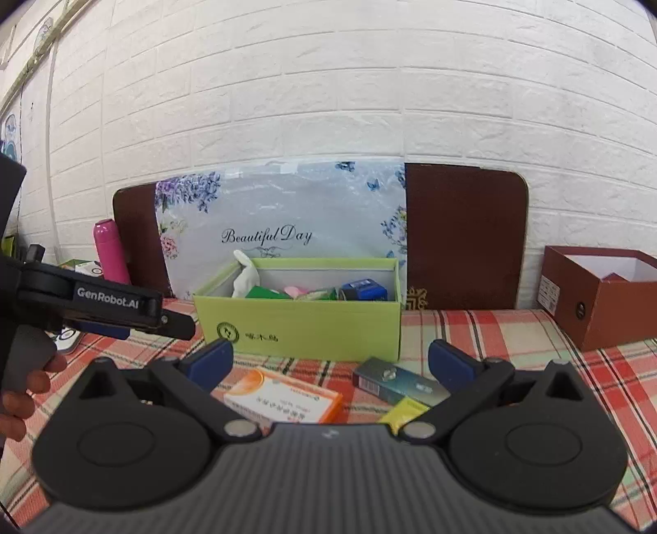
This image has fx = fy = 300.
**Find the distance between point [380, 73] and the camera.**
16.8 in

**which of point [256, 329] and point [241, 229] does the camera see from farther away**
point [241, 229]

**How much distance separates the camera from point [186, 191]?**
20.8 in

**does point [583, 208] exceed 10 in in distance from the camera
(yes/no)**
yes

